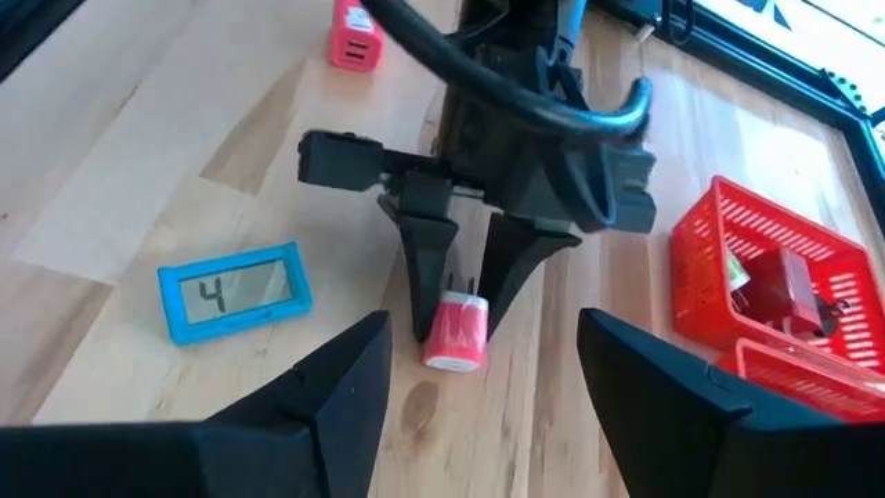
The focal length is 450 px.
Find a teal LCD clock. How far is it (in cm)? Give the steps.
Position in the image: (228, 295)
Edge pixels: (227, 256), (243, 328)
Apparent span = sqrt((243 - 227)^2 + (328 - 256)^2) = 74 px
True span: about 3.6 cm
Depth = focal length * true span / apparent span = 450 * 3.6 / 74 = 21.9 cm
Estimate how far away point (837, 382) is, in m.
0.270
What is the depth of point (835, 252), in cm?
35.0
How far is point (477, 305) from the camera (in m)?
0.233
